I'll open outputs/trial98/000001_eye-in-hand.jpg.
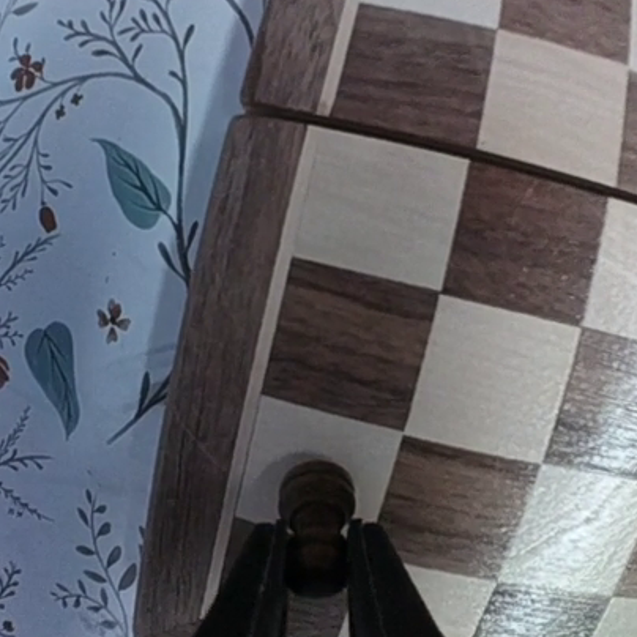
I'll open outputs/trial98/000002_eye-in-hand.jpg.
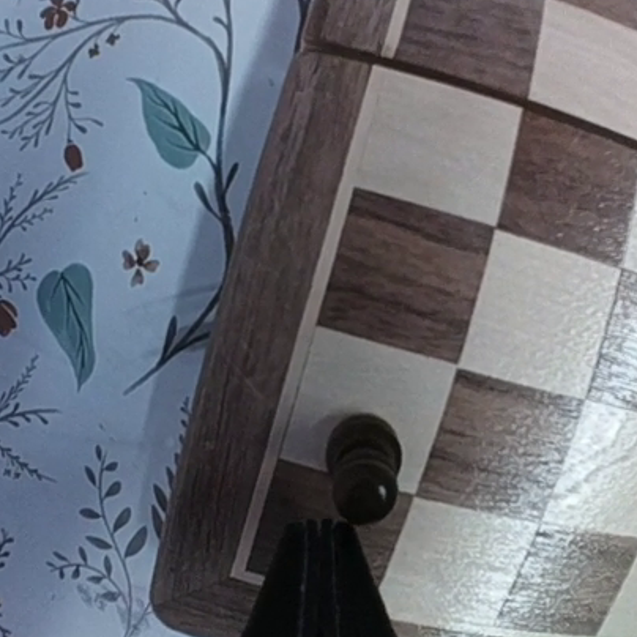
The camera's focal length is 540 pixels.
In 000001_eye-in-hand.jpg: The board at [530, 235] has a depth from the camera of 10 cm.
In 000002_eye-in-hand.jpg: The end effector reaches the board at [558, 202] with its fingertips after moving 5 cm right, 5 cm up and 4 cm forward.
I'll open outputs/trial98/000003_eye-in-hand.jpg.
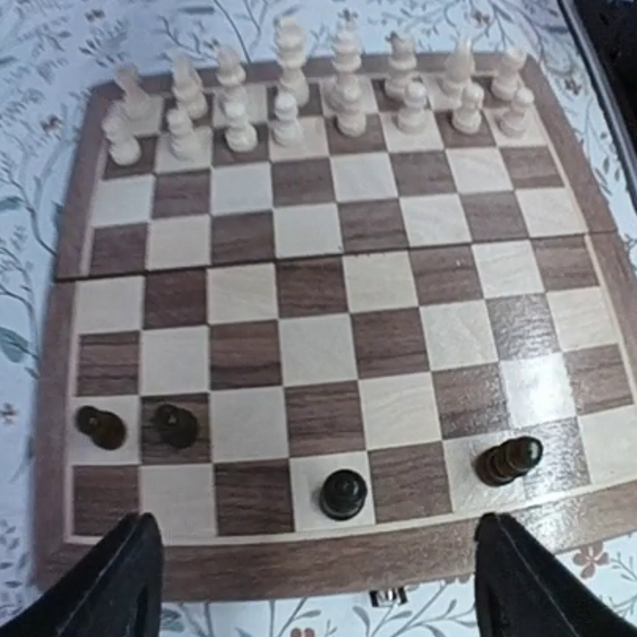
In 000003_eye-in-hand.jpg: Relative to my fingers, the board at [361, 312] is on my right.
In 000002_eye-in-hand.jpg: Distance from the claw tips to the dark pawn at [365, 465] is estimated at 2 cm.
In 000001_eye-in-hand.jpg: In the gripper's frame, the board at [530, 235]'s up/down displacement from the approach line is 5 cm up.
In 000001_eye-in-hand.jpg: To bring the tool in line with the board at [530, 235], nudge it right.
